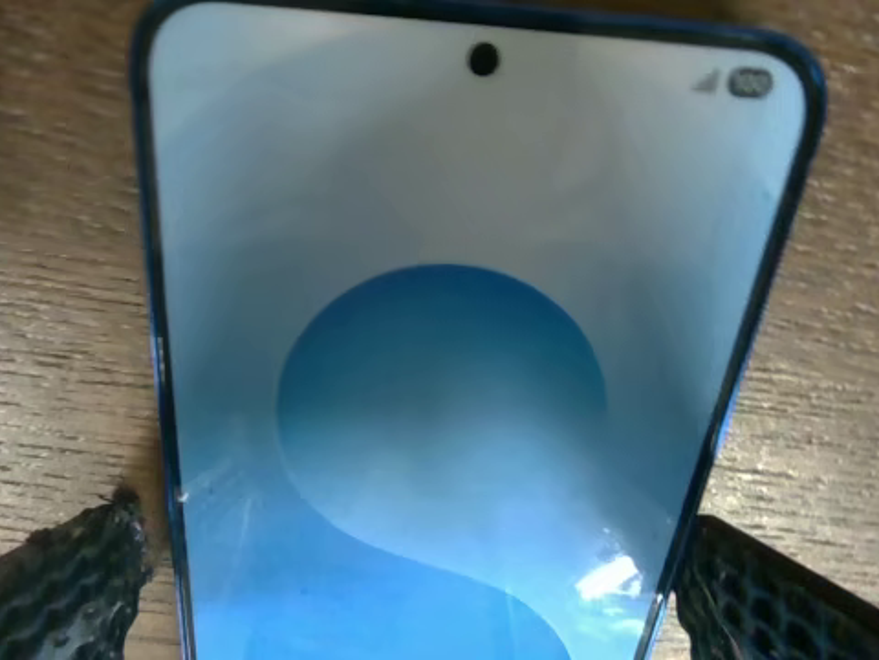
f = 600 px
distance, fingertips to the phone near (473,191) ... 0.056m
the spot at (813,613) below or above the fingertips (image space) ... below
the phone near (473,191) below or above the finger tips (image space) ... above
